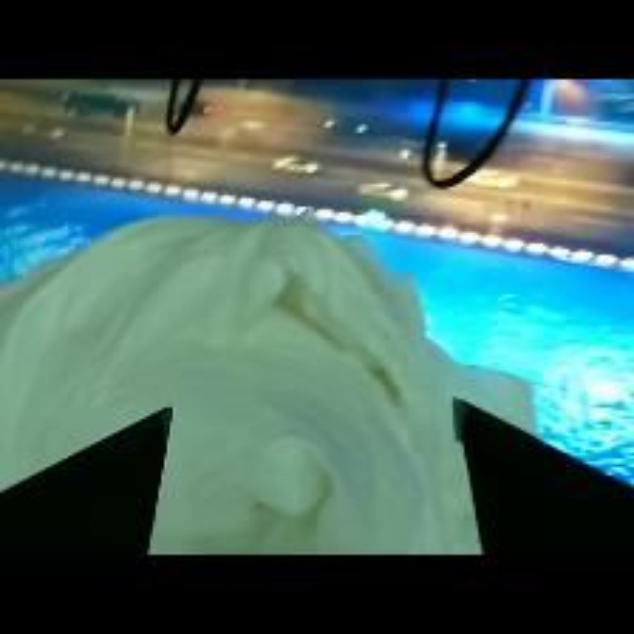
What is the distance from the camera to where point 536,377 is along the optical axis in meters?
0.340

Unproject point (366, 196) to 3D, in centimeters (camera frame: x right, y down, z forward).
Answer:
(3.8, -7.0, 36.2)

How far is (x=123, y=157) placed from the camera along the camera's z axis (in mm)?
397

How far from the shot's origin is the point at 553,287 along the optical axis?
337mm

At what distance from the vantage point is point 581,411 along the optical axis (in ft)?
1.096

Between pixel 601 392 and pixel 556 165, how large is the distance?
11.4 centimetres

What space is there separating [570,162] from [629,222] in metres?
0.040

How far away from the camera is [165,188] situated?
1.279 ft

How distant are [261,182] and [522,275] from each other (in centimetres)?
14.8

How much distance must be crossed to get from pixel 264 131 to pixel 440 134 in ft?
0.314

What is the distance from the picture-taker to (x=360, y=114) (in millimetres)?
363

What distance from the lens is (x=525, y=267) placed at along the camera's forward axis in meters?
0.341

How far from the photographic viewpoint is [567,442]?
1.101 feet

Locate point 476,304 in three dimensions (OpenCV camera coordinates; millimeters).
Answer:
(92, -12, 347)

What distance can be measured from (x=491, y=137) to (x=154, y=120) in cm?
18.9

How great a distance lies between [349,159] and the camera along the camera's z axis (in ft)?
1.195

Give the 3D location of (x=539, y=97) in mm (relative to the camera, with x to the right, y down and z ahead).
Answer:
(121, -115, 337)

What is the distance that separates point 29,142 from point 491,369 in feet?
0.989
